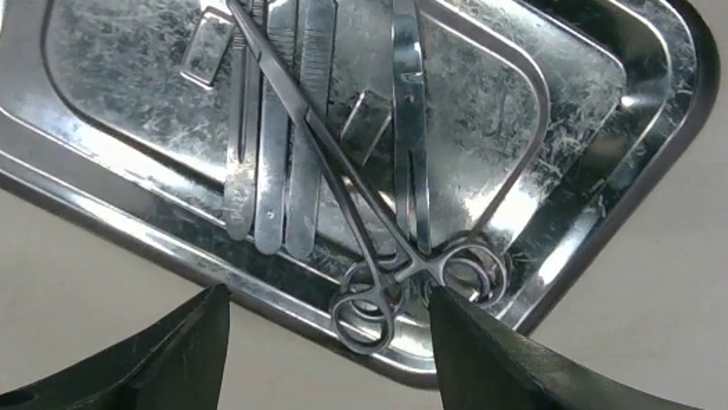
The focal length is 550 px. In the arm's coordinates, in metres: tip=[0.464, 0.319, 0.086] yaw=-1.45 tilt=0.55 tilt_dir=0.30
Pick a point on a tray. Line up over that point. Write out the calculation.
Tray: at (62, 2)
Where the gripper would land: (346, 228)
Error right in the image: about -0.097 m
Error up in the image: about 0.080 m
Image right, in the arm's axes = (cos(yaw), sin(yaw)) = (cos(-1.45), sin(-1.45)) = (0.121, -0.993)
Image up, in the arm's axes = (-sin(yaw), cos(yaw)) = (0.993, 0.121)
Move = error right * image right + error up * image up = -0.097 * (0.121, -0.993) + 0.080 * (0.993, 0.121) = (0.068, 0.106) m
Goal = tip + move = (0.464, 0.319) + (0.068, 0.106) = (0.532, 0.425) m
Length of the move = sqrt(0.068^2 + 0.106^2) = 0.126 m
Lined up to begin with (within 0.02 m)? 0.126 >= 0.02, so no
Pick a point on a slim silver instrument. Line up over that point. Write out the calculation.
Slim silver instrument: at (320, 20)
Where the gripper would land: (346, 228)
Error right in the image: about -0.009 m
Error up in the image: about 0.074 m
Image right, in the arm's axes = (cos(yaw), sin(yaw)) = (cos(-1.45), sin(-1.45)) = (0.121, -0.993)
Image up, in the arm's axes = (-sin(yaw), cos(yaw)) = (0.993, 0.121)
Move = error right * image right + error up * image up = -0.009 * (0.121, -0.993) + 0.074 * (0.993, 0.121) = (0.072, 0.018) m
Goal = tip + move = (0.464, 0.319) + (0.072, 0.018) = (0.536, 0.337) m
Length of the move = sqrt(0.072^2 + 0.018^2) = 0.074 m
Lined up to begin with (within 0.02 m)? 0.074 >= 0.02, so no
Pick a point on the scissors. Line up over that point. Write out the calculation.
Scissors: at (372, 294)
Where the gripper would land: (346, 228)
Error right in the image: about 0.011 m
Error up in the image: about -0.027 m
Image right, in the arm's axes = (cos(yaw), sin(yaw)) = (cos(-1.45), sin(-1.45)) = (0.121, -0.993)
Image up, in the arm's axes = (-sin(yaw), cos(yaw)) = (0.993, 0.121)
Move = error right * image right + error up * image up = 0.011 * (0.121, -0.993) + (-0.027) * (0.993, 0.121) = (-0.025, -0.014) m
Goal = tip + move = (0.464, 0.319) + (-0.025, -0.014) = (0.439, 0.305) m
Length of the move = sqrt((-0.025)^2 + (-0.014)^2) = 0.029 m
Lined up to begin with (within 0.02 m)? 0.029 >= 0.02, so no
